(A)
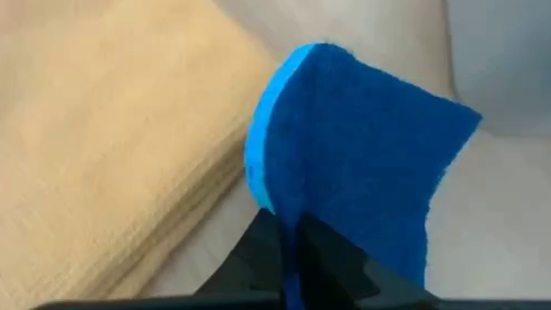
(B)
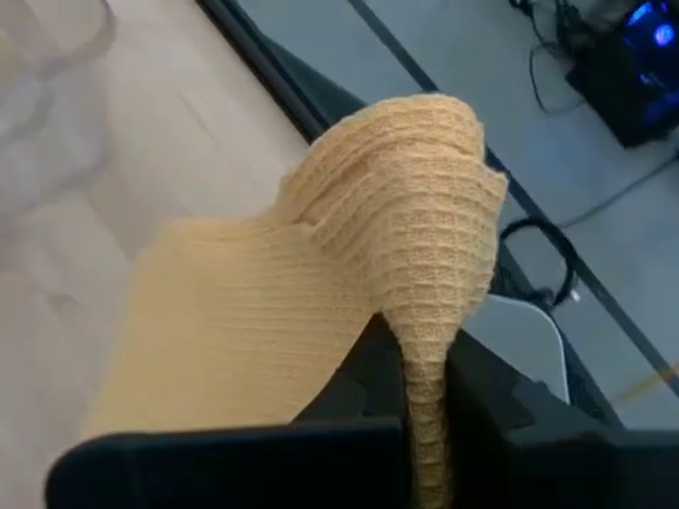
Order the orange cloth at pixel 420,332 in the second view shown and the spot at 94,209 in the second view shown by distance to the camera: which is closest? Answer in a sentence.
In the comparison between the orange cloth at pixel 420,332 in the second view shown and the spot at 94,209 in the second view shown, the closer to the camera is the orange cloth at pixel 420,332 in the second view shown.
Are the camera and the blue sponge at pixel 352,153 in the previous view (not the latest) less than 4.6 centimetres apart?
No
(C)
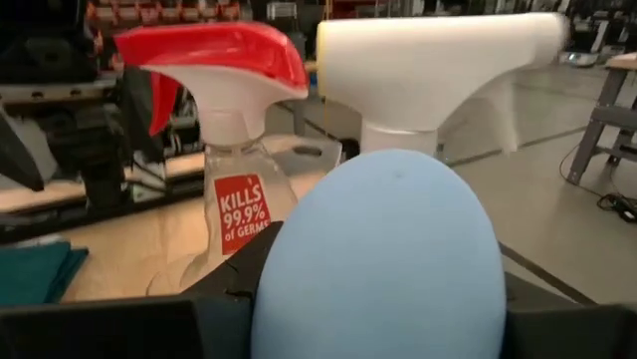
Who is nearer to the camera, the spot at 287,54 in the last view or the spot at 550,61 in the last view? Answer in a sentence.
Between the spot at 287,54 in the last view and the spot at 550,61 in the last view, the lens is nearest to the spot at 550,61 in the last view.
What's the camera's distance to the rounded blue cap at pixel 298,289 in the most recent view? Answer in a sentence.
From where the picture was taken, the rounded blue cap at pixel 298,289 in the most recent view is about 6.7 centimetres away.
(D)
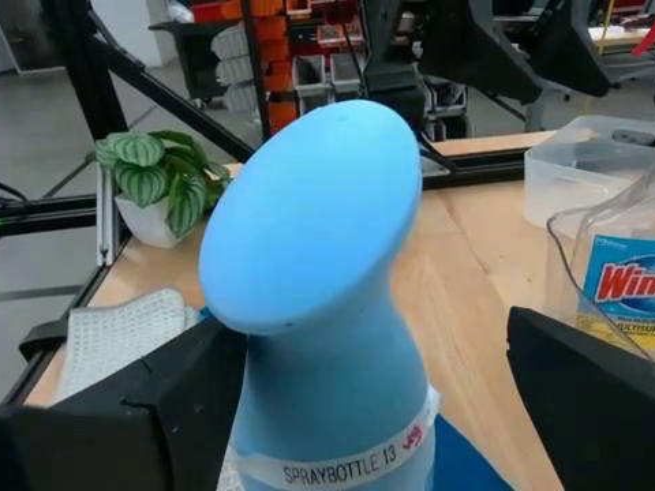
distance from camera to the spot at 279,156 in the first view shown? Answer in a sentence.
The camera is separated from the spot at 279,156 in the first view shown by 10.2 centimetres.
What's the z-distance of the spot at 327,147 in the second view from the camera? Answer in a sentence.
The camera is separated from the spot at 327,147 in the second view by 11.6 centimetres.
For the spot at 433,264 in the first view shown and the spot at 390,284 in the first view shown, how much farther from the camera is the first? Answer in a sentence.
The spot at 433,264 in the first view shown is more remote from the camera than the spot at 390,284 in the first view shown by 8.9 centimetres.
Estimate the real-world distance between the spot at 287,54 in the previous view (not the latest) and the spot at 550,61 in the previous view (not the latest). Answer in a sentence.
Measured point to point, the spot at 287,54 in the previous view (not the latest) and the spot at 550,61 in the previous view (not the latest) are 10.7 centimetres apart.
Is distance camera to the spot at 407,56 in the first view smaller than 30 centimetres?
Yes
